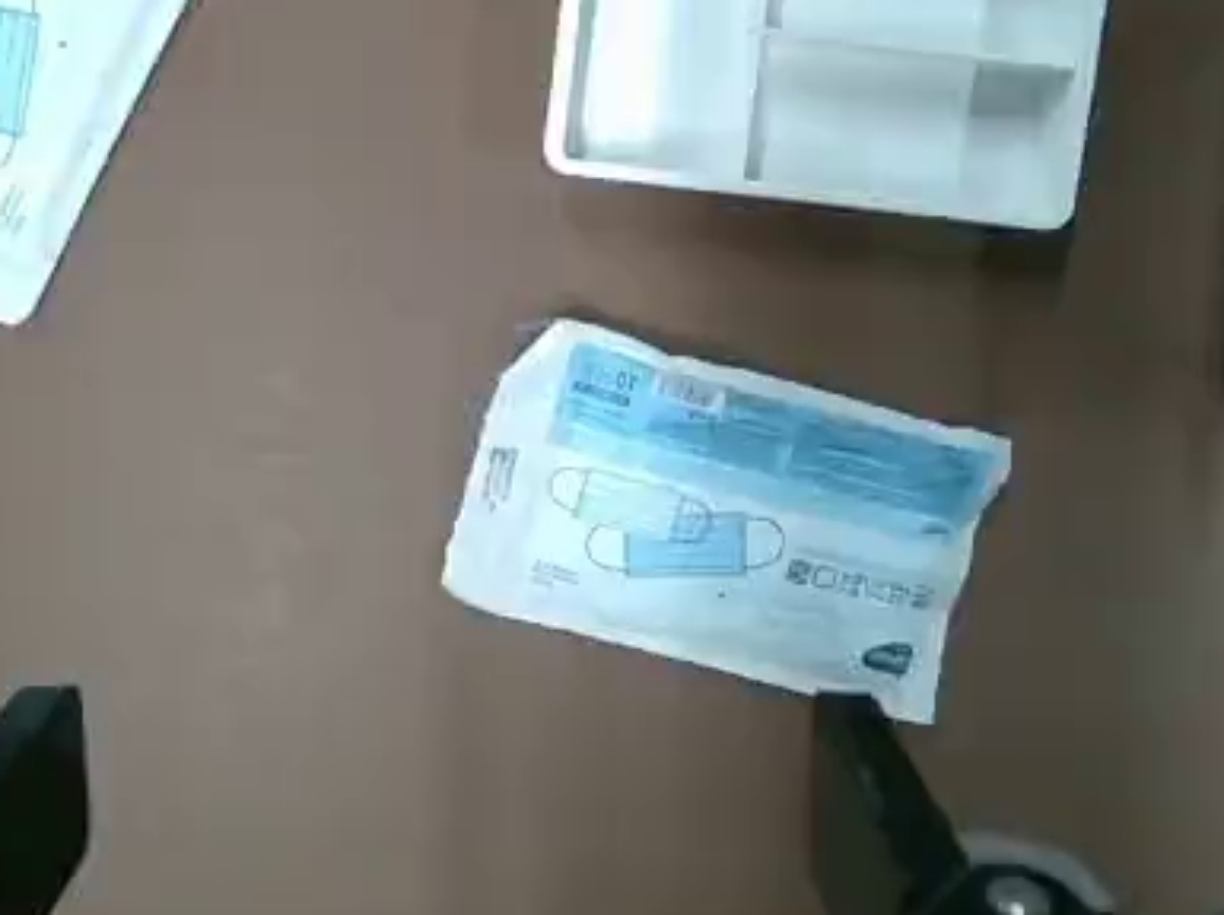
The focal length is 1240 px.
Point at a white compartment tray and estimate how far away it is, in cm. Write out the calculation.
Location: (780, 30)
Opposite edges: (560, 4), (1094, 68)
Apparent size = sqrt((1094 - 560)^2 + (68 - 4)^2) = 538 px
Actual size: about 23.7 cm
Depth = focal length * actual size / apparent size = 1240 * 23.7 / 538 = 54.6 cm
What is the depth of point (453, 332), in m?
0.583
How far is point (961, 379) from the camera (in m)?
0.583
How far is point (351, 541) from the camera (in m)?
0.593
